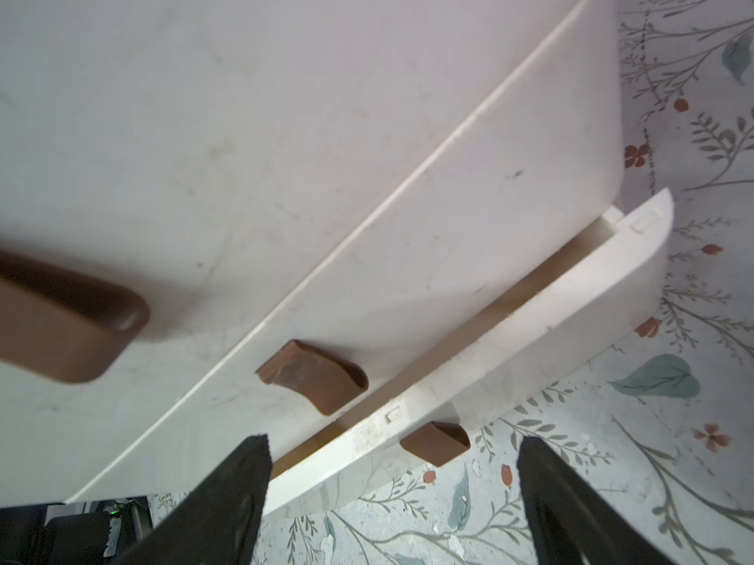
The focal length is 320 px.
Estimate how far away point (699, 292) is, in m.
0.16
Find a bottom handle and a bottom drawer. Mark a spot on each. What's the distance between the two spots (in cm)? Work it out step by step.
Bottom handle: at (433, 443), depth ≈ 15.4 cm
Bottom drawer: at (509, 337), depth ≈ 12.5 cm
Difference across the image ≈ 5.9 cm
Depth difference = 15.4 − 12.5 = 2.9 cm
Total distance = √(difference across the image² + depth difference²) = √(5.9² + 2.9²) = 6.6 cm
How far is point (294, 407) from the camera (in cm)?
14.1
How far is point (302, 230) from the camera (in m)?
0.08
